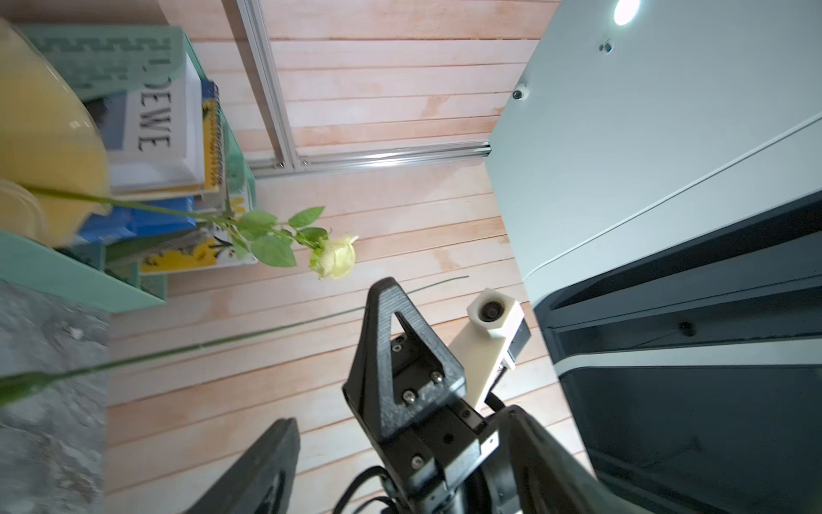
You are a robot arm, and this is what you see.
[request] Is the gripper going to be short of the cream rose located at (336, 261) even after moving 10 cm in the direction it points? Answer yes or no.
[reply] yes
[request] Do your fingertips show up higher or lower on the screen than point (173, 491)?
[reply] higher
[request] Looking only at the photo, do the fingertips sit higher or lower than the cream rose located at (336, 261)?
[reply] lower
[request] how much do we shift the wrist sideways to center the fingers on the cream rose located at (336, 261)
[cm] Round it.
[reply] left by 10
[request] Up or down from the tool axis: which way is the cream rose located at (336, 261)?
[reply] down
